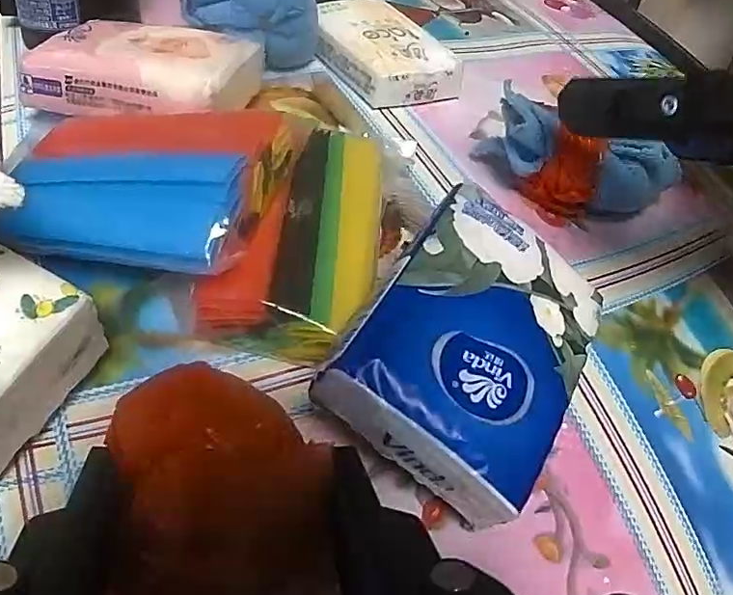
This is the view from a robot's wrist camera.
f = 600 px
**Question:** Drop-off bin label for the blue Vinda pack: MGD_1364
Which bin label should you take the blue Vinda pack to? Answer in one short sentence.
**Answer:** The blue Vinda pack should go to the bin labelled MGD_1364.

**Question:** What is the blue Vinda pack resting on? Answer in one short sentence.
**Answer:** The blue Vinda pack is resting on a colourful patterned tablecloth.

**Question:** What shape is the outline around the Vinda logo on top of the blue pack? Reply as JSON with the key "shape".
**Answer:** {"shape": "oval"}

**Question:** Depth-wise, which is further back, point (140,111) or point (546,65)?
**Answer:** point (546,65)

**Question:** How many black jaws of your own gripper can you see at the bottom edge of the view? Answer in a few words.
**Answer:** Two black jaws.

